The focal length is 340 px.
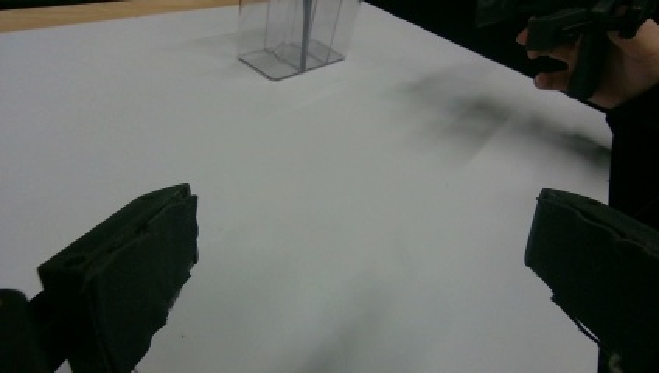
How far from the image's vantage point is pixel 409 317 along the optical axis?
0.187 meters

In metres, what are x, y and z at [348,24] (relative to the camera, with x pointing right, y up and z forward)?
(0.022, 0.186, 0.385)

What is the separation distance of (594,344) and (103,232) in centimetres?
26.2

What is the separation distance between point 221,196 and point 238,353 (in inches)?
3.89

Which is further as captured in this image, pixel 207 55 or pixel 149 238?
pixel 207 55

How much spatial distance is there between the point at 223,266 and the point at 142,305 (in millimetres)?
122

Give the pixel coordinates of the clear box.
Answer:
[291, 39]

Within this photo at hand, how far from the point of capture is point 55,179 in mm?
198

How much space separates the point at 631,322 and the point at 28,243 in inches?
9.15

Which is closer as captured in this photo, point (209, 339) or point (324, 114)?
point (209, 339)

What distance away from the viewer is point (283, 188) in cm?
23.6

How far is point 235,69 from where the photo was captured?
1.116ft

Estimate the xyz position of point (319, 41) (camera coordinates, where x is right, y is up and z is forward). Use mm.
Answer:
(-11, 156, 360)

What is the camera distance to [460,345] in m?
0.182

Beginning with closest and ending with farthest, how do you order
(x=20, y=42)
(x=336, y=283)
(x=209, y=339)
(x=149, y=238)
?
(x=149, y=238) → (x=209, y=339) → (x=336, y=283) → (x=20, y=42)

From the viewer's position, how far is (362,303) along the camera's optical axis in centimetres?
18.7

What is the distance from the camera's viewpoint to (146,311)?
2.61 inches

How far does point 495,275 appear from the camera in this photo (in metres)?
0.223
